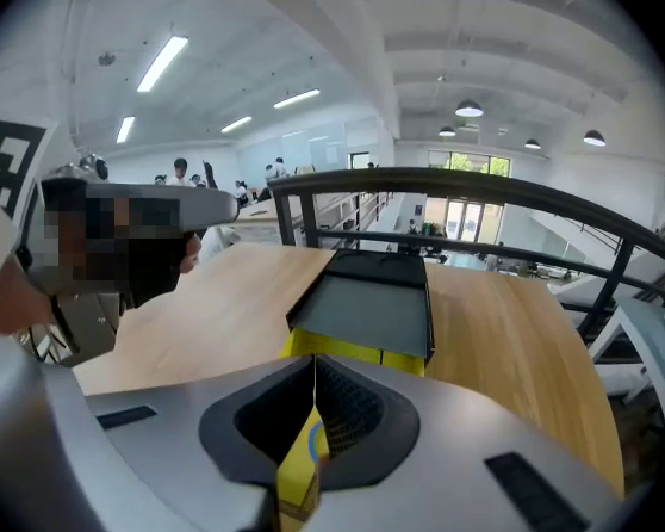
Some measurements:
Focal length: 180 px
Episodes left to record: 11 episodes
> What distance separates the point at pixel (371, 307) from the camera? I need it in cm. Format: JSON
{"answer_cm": 26.6}
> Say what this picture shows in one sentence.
A grey gripper with dark textured jaws points at a black and yellow object on a light wooden table, with a large bright room behind it.
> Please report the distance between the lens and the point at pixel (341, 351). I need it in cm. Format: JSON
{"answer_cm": 25.9}
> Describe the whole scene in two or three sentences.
A light wooden tabletop stands next to a black railing on an upper level, with a flat black and yellow object on it in front of a gripper. Another gripper-like device is held up on the left, and several people are in the background. The room is large and white, with ceiling lights and glass doors on the level below.
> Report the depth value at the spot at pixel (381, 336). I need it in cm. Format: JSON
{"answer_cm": 21.7}
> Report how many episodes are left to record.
11 episodes
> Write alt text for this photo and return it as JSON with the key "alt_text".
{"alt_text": "Wide-angle view past a gripper's dark jaws toward a black and yellow object on a wooden table beside a black railing"}
